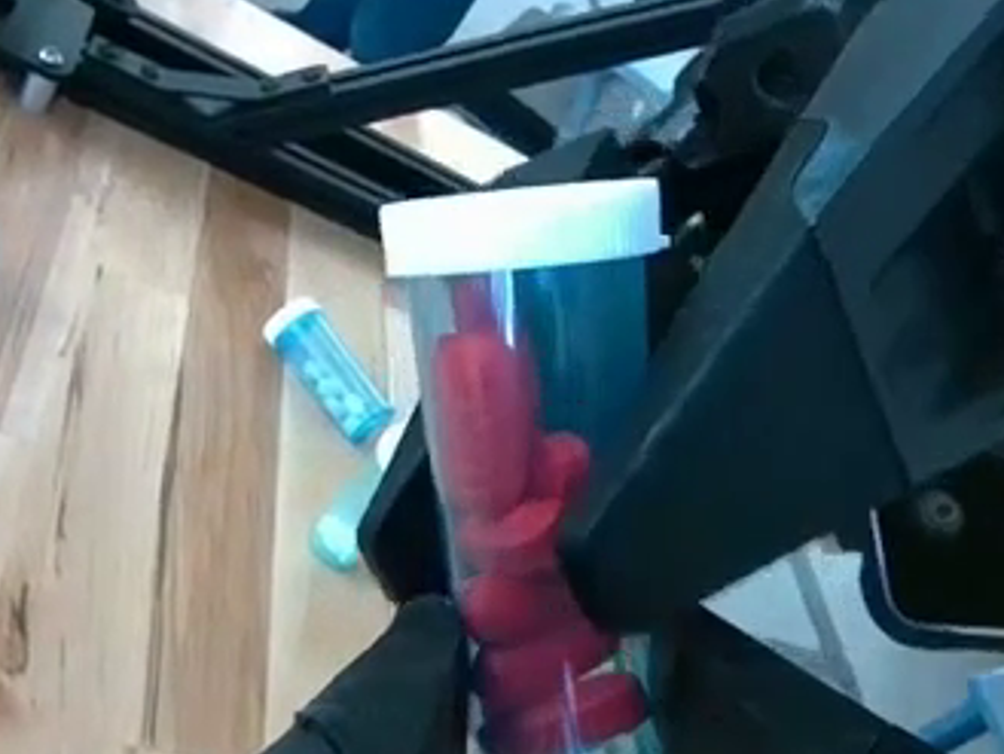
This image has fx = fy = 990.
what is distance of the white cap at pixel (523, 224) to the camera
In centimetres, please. Around 9.3 cm.
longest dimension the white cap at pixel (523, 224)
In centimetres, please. I'd say 2.7 cm.
